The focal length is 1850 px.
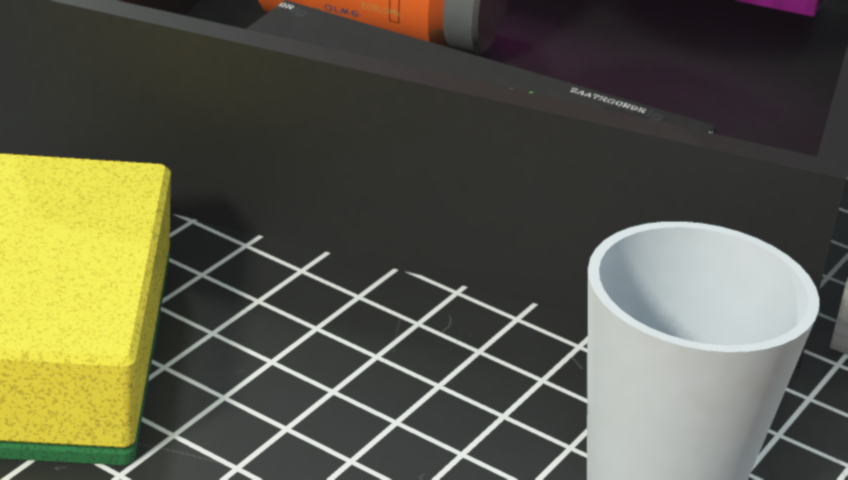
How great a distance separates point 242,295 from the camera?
63.4cm

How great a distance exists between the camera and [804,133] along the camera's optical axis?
2.502ft

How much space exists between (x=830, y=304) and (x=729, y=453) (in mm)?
152

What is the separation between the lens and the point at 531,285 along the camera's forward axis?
2.106 feet

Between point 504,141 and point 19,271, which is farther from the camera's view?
point 504,141

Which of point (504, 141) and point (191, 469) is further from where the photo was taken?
point (504, 141)

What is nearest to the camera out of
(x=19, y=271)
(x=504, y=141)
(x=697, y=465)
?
(x=697, y=465)

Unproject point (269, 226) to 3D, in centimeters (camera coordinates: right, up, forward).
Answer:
(-5.5, 0.5, 66.3)

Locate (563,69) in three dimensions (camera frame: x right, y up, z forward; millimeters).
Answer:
(60, 73, 793)

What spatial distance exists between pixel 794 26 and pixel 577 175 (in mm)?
275

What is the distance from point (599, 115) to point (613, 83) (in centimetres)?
18.2

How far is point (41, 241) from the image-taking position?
0.580 metres

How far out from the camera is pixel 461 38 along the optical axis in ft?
2.515

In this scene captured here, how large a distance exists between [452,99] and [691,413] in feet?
0.503

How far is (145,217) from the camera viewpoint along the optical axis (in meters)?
0.597

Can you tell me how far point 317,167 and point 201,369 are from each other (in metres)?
0.089

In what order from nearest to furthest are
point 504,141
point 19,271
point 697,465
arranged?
point 697,465 < point 19,271 < point 504,141

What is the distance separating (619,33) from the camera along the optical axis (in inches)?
32.58

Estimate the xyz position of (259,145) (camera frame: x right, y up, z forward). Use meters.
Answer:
(-0.058, 0.033, 0.647)

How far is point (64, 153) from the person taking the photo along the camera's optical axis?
2.214ft

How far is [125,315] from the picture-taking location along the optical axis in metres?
0.550

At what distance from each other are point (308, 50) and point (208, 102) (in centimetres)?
4.3
